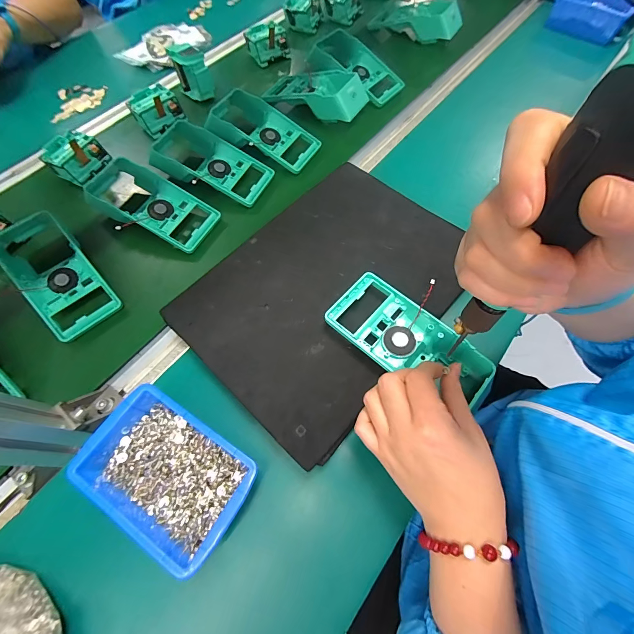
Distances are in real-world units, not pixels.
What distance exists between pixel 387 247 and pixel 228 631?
42.8 cm

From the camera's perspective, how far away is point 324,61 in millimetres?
581

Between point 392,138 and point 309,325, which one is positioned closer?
point 309,325

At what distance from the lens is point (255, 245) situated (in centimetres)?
41.4

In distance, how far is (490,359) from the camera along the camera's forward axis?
0.328m

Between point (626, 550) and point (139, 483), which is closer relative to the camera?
point (626, 550)

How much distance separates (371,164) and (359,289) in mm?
271

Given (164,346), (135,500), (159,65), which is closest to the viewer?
(135,500)

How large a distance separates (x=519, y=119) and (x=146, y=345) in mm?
416

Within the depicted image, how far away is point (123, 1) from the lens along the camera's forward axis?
85.3 cm

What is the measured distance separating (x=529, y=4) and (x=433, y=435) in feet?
3.403

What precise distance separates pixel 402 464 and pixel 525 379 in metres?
0.363

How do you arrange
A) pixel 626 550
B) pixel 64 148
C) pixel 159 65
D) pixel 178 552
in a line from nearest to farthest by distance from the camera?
1. pixel 626 550
2. pixel 178 552
3. pixel 64 148
4. pixel 159 65

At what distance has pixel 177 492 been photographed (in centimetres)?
30.2

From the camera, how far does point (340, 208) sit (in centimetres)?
43.3

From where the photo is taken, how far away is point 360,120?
1.895ft

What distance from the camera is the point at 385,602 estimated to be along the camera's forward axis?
1.430ft

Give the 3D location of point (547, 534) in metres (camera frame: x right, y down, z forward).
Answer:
(0.144, 0.135, 0.198)

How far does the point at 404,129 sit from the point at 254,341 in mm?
457

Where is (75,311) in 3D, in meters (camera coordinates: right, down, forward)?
(-0.302, -0.007, 0.401)

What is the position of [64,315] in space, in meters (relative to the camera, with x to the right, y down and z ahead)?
(-0.312, -0.002, 0.398)

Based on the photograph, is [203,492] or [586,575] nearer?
[586,575]

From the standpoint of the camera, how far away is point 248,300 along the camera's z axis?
0.378 metres
